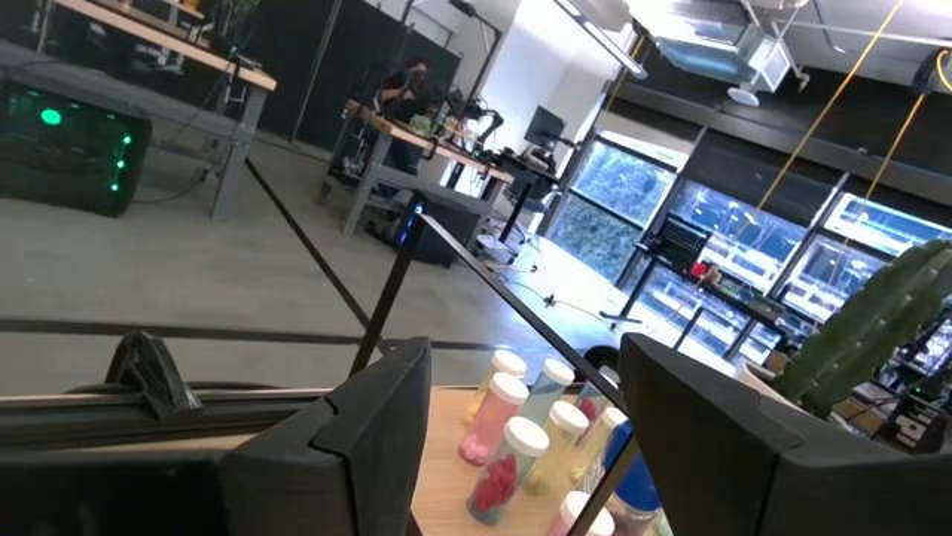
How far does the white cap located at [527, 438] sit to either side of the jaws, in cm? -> right by 1.6cm
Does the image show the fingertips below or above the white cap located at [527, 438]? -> above
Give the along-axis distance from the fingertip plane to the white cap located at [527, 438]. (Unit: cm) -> 12.9cm
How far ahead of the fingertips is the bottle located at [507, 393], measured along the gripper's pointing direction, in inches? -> 6.7in
